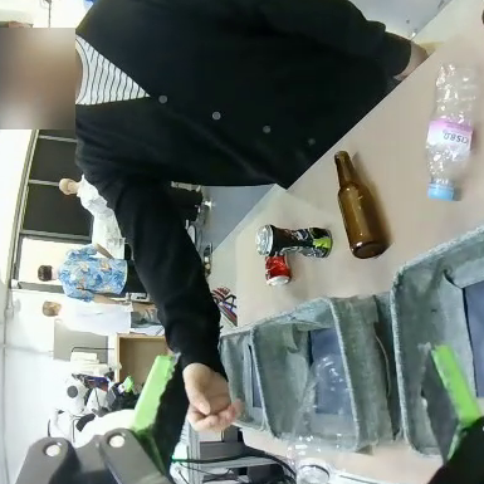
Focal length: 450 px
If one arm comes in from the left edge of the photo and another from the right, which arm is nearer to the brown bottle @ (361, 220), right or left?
right

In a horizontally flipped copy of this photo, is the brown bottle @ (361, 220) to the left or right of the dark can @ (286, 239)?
left

